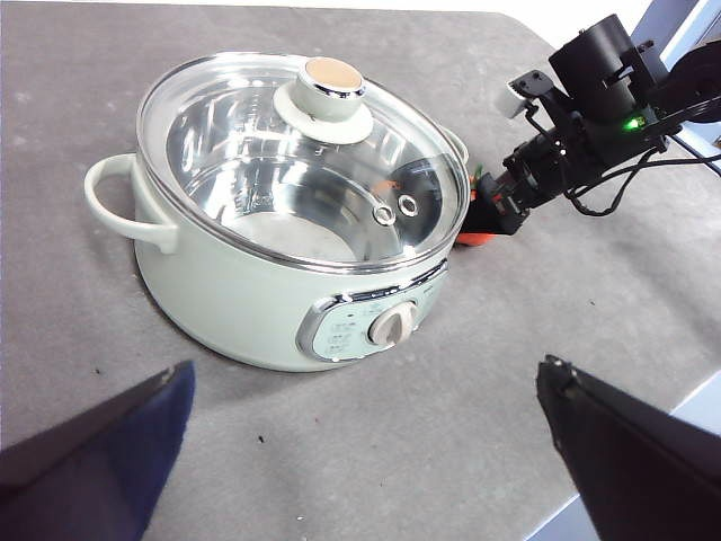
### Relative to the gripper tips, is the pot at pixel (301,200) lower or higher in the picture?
The pot at pixel (301,200) is higher in the picture.

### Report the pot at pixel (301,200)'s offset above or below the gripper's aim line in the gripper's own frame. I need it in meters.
Shift 0.037 m down.

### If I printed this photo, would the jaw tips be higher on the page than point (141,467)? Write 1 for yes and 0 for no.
1.

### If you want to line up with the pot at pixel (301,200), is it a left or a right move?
My answer: left.

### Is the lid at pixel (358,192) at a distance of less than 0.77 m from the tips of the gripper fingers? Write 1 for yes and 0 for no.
1

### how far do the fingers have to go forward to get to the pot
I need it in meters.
It's 0.374 m.

